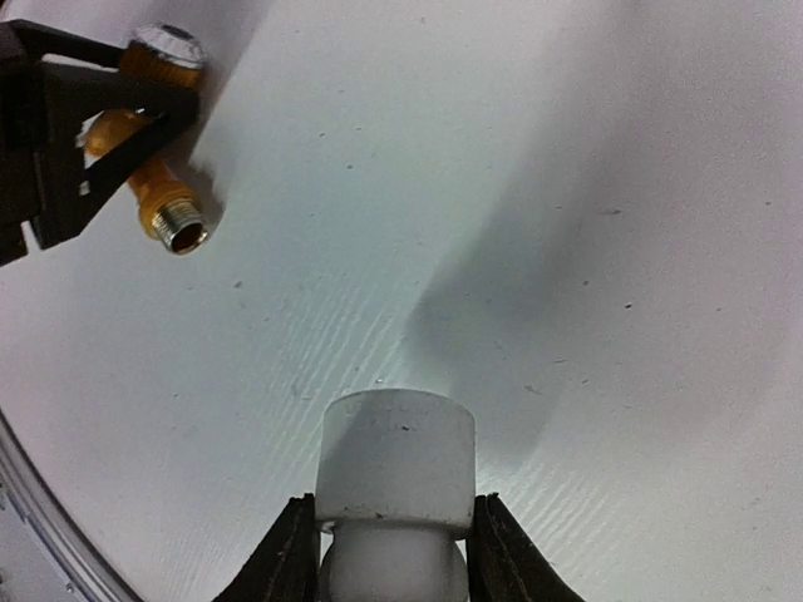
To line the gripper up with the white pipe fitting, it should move zero centimetres left and two centimetres up.
